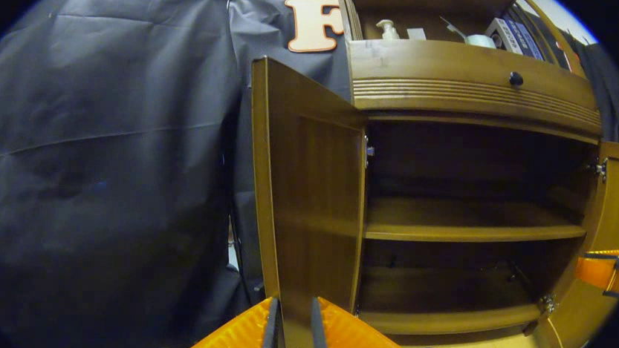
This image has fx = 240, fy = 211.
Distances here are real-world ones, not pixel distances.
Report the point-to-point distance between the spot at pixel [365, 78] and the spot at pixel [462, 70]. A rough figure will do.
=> They're about 16 cm apart.
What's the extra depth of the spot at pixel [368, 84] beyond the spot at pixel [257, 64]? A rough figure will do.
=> 21 cm behind.
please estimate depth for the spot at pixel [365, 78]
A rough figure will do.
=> It's 33 cm away.
